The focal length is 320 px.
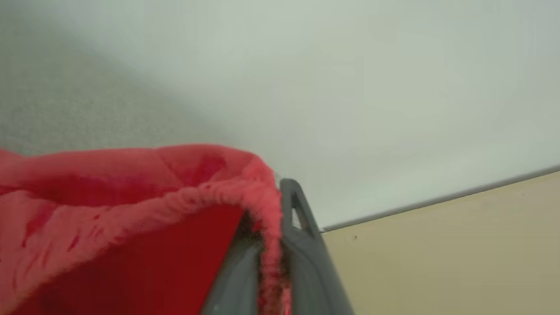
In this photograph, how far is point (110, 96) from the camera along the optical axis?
294mm

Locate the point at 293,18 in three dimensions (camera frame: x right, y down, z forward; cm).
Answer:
(1.7, -18.1, 42.9)

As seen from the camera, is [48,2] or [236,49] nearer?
[48,2]

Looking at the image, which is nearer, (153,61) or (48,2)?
(48,2)

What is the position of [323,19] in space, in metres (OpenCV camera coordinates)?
(0.058, -0.184, 0.437)

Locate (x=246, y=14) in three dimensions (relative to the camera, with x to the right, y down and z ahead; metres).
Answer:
(-0.043, -0.181, 0.414)

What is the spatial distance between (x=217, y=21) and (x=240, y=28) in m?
0.030

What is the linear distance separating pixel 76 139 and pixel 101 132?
2.8cm

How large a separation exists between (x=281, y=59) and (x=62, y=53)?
0.294 meters

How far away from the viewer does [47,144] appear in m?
0.215

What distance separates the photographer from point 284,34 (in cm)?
44.8

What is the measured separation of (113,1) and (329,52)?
0.955 feet

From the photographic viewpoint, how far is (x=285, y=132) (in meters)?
0.633

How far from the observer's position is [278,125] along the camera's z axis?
2.013ft

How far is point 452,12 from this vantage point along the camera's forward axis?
44.9 centimetres

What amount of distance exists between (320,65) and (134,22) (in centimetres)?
26.6

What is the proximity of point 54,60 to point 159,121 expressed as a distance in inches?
4.65

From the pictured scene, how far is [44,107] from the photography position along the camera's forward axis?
0.737 ft

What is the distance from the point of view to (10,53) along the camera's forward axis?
21.6cm

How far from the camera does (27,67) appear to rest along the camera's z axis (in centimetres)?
22.4
